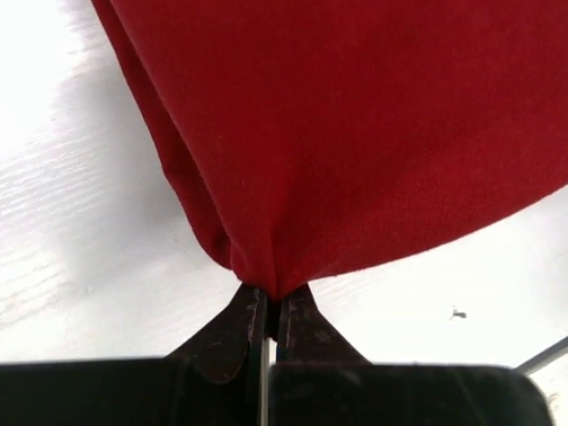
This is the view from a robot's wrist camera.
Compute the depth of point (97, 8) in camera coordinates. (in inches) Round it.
~6 in
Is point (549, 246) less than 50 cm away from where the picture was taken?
yes
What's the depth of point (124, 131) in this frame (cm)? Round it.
~18 cm
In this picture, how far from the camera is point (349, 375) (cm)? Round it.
~3 cm
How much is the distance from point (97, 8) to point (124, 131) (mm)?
~44 mm
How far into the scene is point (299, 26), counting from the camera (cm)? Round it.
~17 cm
